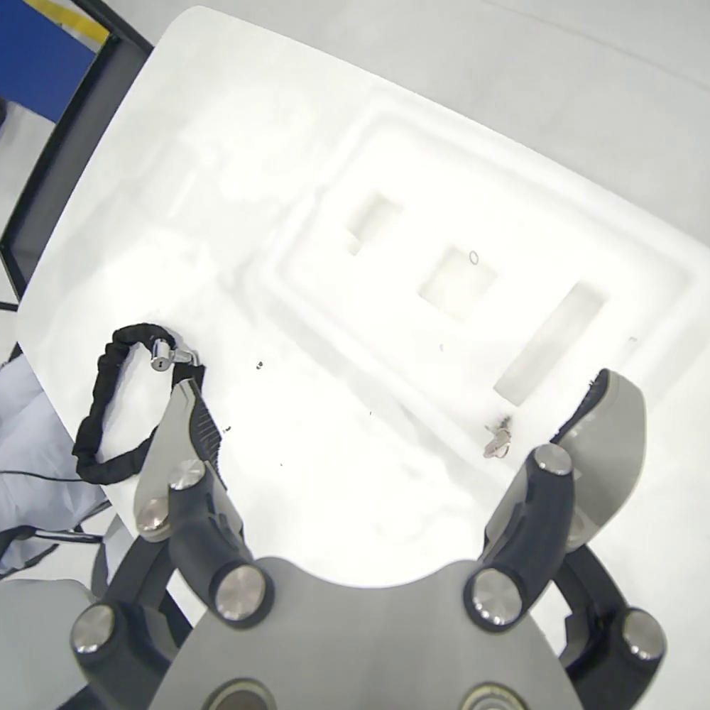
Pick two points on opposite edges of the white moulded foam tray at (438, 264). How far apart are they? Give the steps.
True span ≈ 21.6 cm
Edge pixels: (397, 404), (555, 177)
Span in the image = √((555 - 397)² + (404 - 177)²) = 277 px
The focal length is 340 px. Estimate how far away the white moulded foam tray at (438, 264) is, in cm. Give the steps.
Depth = focal length · true span / span in the image = 340 · 21.6 / 277 = 26.5 cm
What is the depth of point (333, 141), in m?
0.349
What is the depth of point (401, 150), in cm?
28.5
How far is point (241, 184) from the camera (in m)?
0.387
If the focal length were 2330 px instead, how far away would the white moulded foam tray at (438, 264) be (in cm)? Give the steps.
Depth = focal length · true span / span in the image = 2330 · 21.6 / 277 = 181.7 cm
